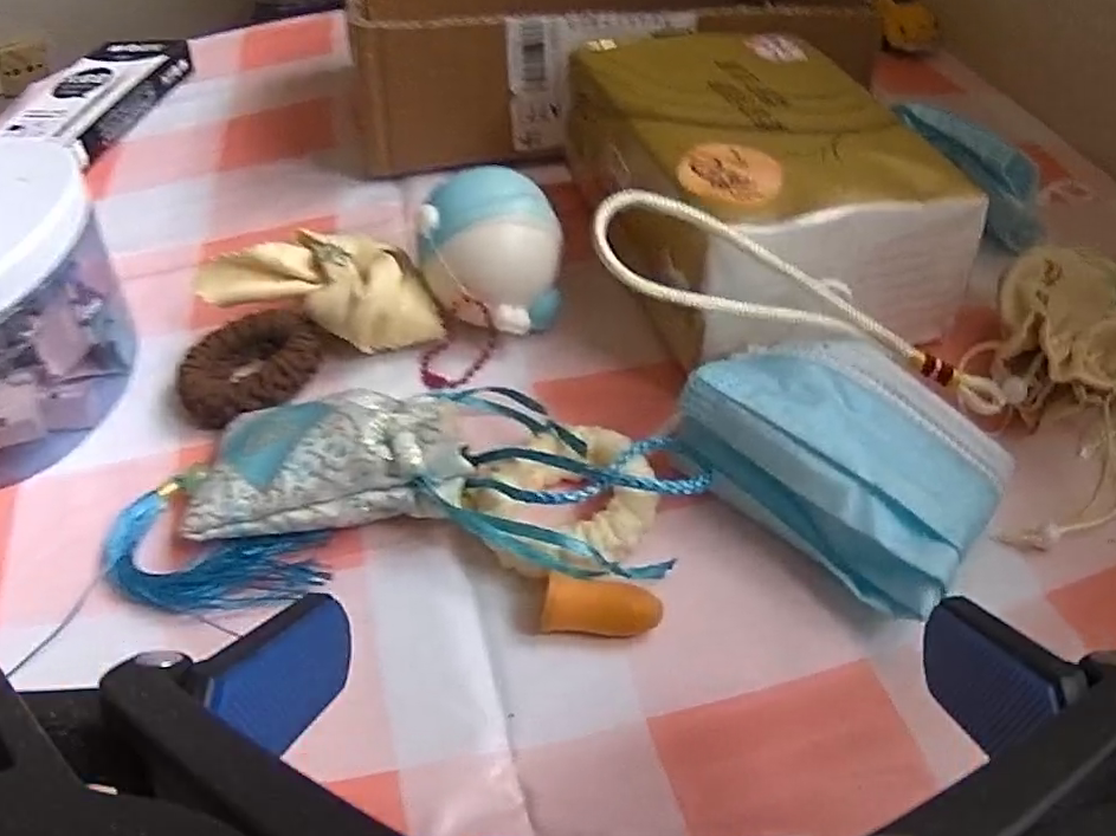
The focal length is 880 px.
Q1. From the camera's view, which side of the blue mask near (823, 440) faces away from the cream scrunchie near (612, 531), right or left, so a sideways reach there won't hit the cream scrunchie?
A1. right

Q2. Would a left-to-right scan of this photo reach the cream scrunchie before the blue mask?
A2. yes

